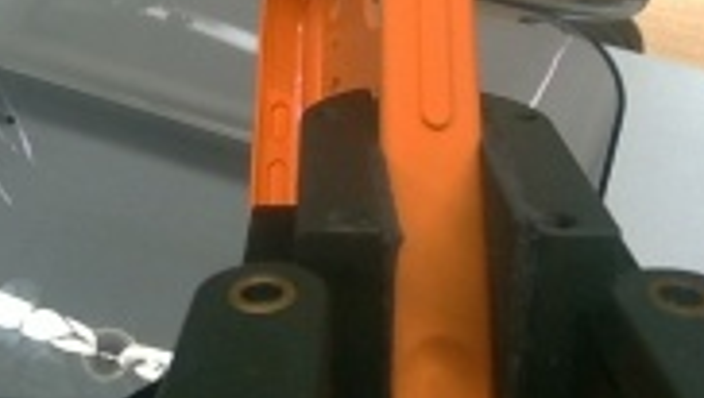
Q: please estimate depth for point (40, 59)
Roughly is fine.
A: I'd estimate 30 cm.
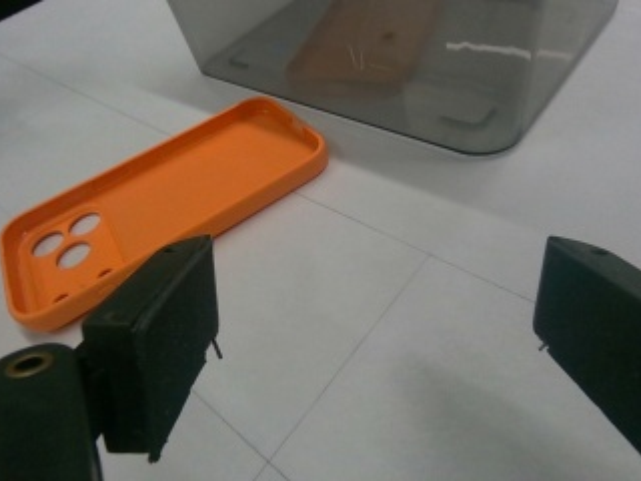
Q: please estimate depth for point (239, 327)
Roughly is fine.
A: I'd estimate 17 cm.
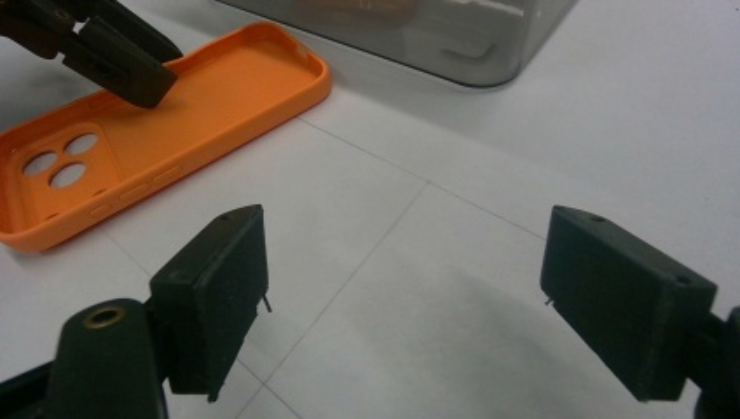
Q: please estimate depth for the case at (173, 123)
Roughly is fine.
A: I'd estimate 19 cm.
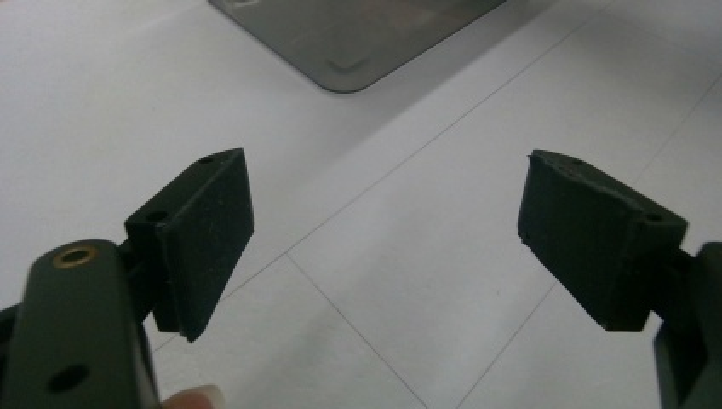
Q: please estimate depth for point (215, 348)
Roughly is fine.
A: I'd estimate 14 cm.
